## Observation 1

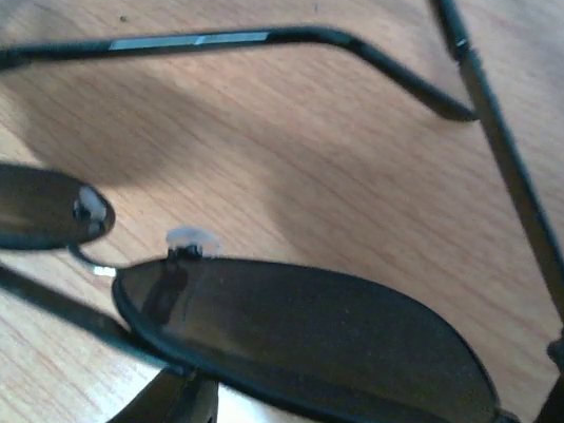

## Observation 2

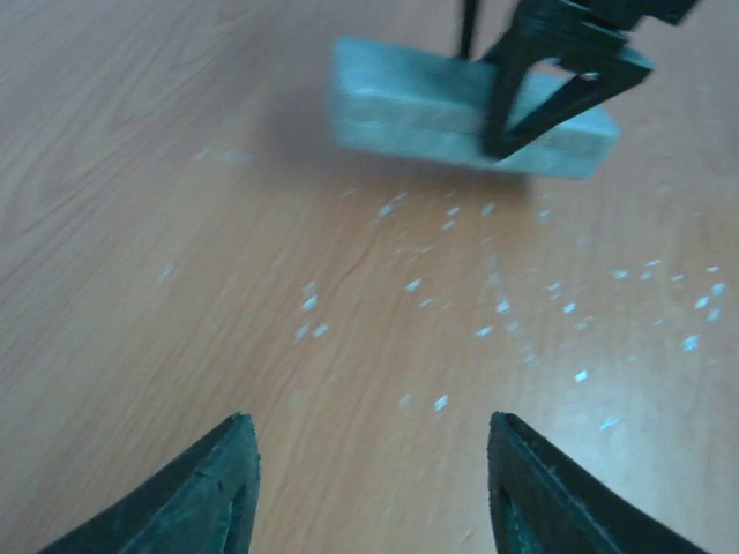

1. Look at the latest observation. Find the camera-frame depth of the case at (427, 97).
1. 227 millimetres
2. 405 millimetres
1.
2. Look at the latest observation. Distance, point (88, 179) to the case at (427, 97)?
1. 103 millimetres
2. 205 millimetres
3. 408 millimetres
2.
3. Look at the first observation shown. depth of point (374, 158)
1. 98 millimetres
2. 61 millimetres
1.
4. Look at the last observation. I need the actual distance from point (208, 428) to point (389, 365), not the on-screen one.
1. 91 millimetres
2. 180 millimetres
1.
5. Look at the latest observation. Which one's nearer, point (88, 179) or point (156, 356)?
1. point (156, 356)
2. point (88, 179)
1.
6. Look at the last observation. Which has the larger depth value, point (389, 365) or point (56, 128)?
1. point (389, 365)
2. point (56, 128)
2.
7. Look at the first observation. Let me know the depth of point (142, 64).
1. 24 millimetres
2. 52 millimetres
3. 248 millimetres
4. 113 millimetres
4.
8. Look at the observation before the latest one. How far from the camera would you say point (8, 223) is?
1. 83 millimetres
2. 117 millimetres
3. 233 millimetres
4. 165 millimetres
1.
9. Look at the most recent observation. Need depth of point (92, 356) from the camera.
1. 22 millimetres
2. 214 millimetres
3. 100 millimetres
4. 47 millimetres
2.
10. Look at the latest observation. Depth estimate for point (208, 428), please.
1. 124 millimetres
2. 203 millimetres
2.
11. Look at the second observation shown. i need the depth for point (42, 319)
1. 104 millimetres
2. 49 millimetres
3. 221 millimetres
3.
